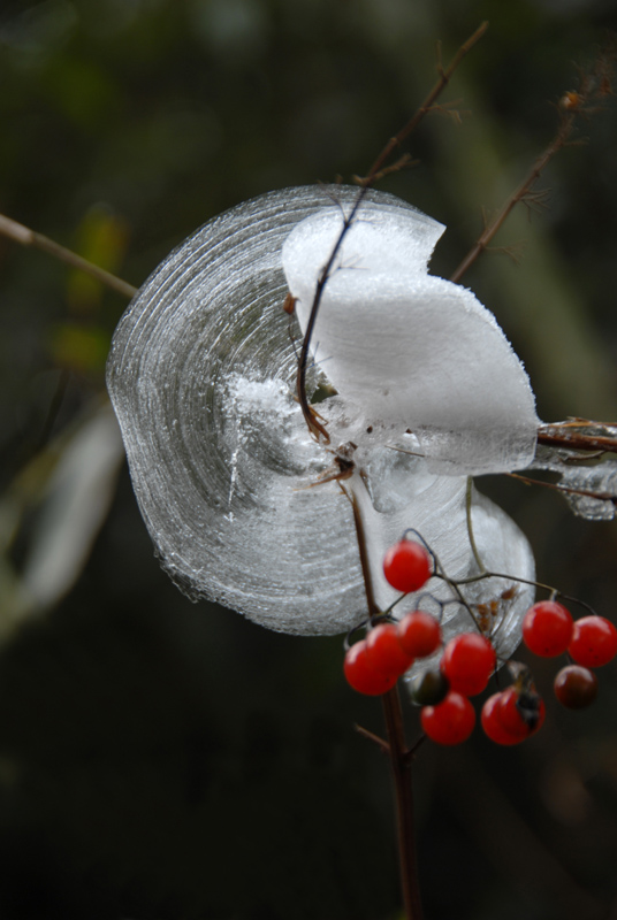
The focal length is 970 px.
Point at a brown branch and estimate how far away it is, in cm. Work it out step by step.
Position in the image: (348, 222)
Opposite edges: (306, 422), (486, 22)
Size in pixels = sqrt((486 - 306)**2 + (422 - 22)**2) = 439 px
Real size ~ 5.2 cm
Depth = focal length * real size / size in pixels = 970 * 5.2 / 439 = 11.5 cm
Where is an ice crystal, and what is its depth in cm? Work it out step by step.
Position in the image: (263, 438)
Opposite edges: (204, 228), (501, 652)
Size in pixels = sqrt((501 - 204)**2 + (652 - 228)**2) = 518 px
Real size ~ 7.2 cm
Depth = focal length * real size / size in pixels = 970 * 7.2 / 518 = 13.5 cm
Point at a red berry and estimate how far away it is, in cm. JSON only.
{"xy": [469, 662], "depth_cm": 11.4}
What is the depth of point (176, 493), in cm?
13.7
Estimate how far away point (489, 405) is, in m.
0.119
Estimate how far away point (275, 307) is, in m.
0.135
